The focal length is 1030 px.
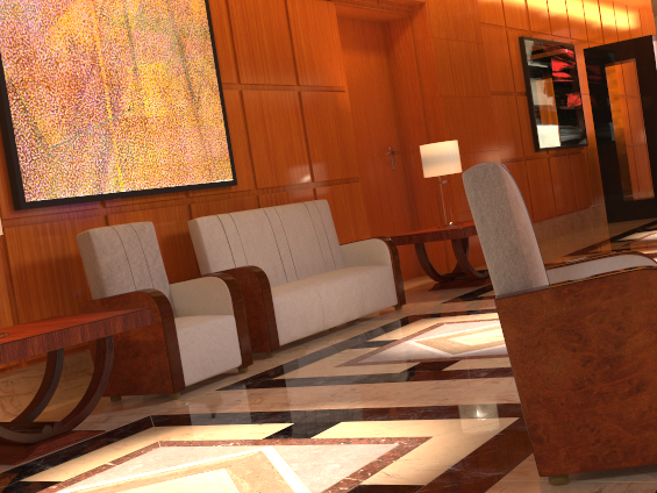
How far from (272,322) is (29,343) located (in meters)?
2.17

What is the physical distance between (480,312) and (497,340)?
131cm

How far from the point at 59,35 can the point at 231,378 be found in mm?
2288

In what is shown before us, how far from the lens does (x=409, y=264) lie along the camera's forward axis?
1051 centimetres

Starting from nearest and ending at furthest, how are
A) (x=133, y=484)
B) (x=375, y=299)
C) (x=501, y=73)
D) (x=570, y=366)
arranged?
(x=570, y=366) < (x=133, y=484) < (x=375, y=299) < (x=501, y=73)

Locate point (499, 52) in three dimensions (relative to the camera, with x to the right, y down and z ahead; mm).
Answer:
(2039, -2308, 12179)

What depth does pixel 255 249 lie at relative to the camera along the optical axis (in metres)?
7.13

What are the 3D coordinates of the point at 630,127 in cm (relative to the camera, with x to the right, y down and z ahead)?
(495, -195, 1664)

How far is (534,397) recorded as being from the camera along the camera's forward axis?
9.59 feet

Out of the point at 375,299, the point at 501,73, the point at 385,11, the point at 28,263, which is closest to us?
the point at 28,263

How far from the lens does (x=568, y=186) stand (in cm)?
1374

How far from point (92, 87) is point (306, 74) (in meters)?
2.54

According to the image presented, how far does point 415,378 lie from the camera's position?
16.5 feet

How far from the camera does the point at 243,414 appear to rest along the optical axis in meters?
4.82

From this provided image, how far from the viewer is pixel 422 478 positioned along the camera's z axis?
10.8ft

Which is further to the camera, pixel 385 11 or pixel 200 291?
pixel 385 11

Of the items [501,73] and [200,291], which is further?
[501,73]

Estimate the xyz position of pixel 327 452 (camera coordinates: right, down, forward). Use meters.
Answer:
(0.00, 0.76, 3.82)

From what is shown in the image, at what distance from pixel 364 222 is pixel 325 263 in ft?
4.61

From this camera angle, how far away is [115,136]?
257 inches

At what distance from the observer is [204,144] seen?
23.8 ft

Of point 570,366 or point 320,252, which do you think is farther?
point 320,252

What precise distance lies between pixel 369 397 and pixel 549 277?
1.49 metres
